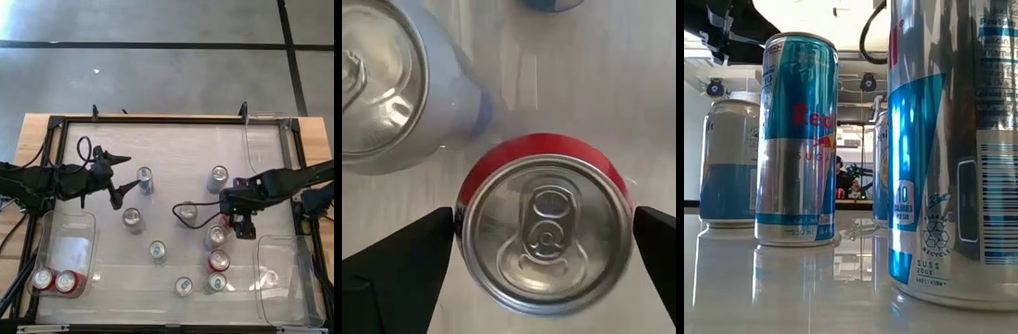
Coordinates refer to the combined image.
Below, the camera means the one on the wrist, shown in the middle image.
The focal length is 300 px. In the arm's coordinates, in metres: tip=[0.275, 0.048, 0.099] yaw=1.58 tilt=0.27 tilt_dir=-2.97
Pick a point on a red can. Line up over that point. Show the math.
Red can: pixel (543, 228)
Going straight down, the gripper lands at: (547, 218)
Gap right in the image ≈ -0.002 m
Gap up in the image ≈ 0.001 m
Image right, in the arm's axes = (cos(yaw), sin(yaw)) = (cos(1.58), sin(1.58)) = (-0.009, 1.000)
Image up, in the arm's axes = (-sin(yaw), cos(yaw)) = (-1.000, -0.009)
Move = gap right × image right + gap up × image up = -0.002 × (-0.009, 1.000) + 0.001 × (-1.000, -0.009) = (-0.001, -0.002) m
New position = tip + move = (0.275, 0.048) + (-0.001, -0.002) = (0.274, 0.046) m
Distance to move = √((-0.001)² + (-0.002)²) = 0.002 m
Lined up to begin with (within 0.02 m)? 0.002 < 0.02, so yes
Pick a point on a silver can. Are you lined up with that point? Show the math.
Silver can: pixel (347, 79)
Going straight down, the gripper lands at: (547, 218)
Gap right in the image ≈ -0.064 m
Gap up in the image ≈ 0.048 m
Image right, in the arm's axes = (cos(yaw), sin(yaw)) = (cos(1.58), sin(1.58)) = (-0.009, 1.000)
Image up, in the arm's axes = (-sin(yaw), cos(yaw)) = (-1.000, -0.009)
Move = gap right × image right + gap up × image up = -0.064 × (-0.009, 1.000) + 0.048 × (-1.000, -0.009) = (-0.047, -0.064) m
New position = tip + move = (0.275, 0.048) + (-0.047, -0.064) = (0.228, -0.016) m
Distance to move = √((-0.047)² + (-0.064)²) = 0.079 m
Lined up (within 0.02 m)? 0.079 ≥ 0.02, so no
